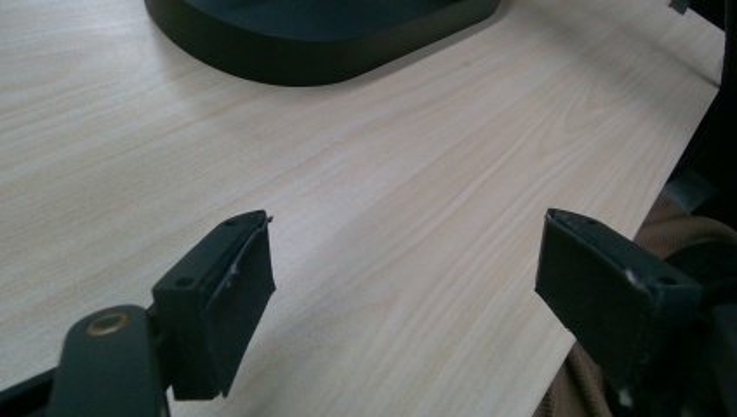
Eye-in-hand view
**Question:** Of the two, the spot at pixel (584,136) and the spot at pixel (508,231), which one is farther back?
**Answer:** The spot at pixel (584,136).

**Question:** Out of the spot at pixel (219,153) and the spot at pixel (122,318), which one is the farther away?
**Answer:** The spot at pixel (219,153).

**Question:** Can you measure the spot at pixel (219,153) to the spot at pixel (491,266)? A rough figure will do.
**Answer:** 0.14 meters.

